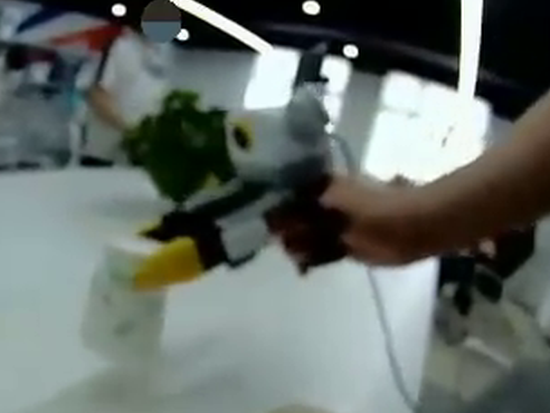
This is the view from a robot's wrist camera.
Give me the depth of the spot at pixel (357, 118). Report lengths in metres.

5.17m

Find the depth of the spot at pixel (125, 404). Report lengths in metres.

0.28m

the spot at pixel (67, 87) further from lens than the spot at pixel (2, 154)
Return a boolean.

true

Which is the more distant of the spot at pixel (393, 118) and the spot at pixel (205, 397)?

the spot at pixel (393, 118)

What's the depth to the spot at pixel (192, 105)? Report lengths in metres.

0.86m

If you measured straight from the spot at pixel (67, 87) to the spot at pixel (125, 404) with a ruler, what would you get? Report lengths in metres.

4.81m

